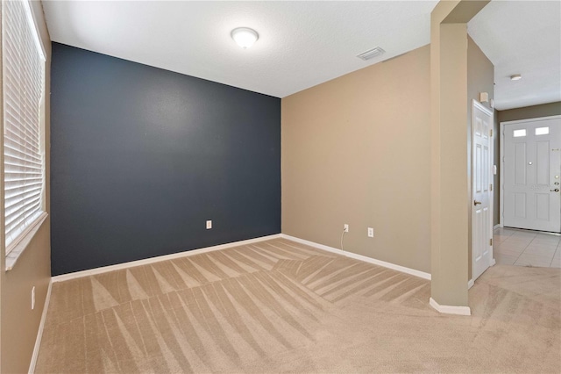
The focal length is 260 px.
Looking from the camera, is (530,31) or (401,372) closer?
(401,372)

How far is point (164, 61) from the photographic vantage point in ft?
10.9

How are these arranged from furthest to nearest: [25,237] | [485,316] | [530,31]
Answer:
[530,31] > [485,316] > [25,237]

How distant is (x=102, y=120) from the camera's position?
10.3ft

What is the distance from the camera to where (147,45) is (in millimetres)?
2895

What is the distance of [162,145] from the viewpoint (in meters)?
3.58

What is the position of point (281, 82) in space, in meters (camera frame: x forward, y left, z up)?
(4.09, -0.02, 1.65)

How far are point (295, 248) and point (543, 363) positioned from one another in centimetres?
294

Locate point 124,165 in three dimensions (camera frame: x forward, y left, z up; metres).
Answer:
(3.29, 2.00, 0.27)

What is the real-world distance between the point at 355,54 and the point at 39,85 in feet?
10.5

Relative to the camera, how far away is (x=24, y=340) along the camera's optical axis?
145 centimetres

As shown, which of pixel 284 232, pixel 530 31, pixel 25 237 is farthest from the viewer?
pixel 284 232

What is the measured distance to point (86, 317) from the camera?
2.15 meters

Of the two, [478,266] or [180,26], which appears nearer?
[180,26]

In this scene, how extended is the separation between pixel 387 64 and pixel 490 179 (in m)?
1.98

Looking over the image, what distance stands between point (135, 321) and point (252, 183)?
2.80 meters

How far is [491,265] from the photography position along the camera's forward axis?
11.0 ft

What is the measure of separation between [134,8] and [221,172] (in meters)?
2.34

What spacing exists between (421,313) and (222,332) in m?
1.68

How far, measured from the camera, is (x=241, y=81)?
13.2ft

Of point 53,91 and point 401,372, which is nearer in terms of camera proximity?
point 401,372

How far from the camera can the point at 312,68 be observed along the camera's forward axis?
3.51 meters

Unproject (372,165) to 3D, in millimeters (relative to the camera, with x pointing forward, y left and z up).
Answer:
(3473, -1234, 289)
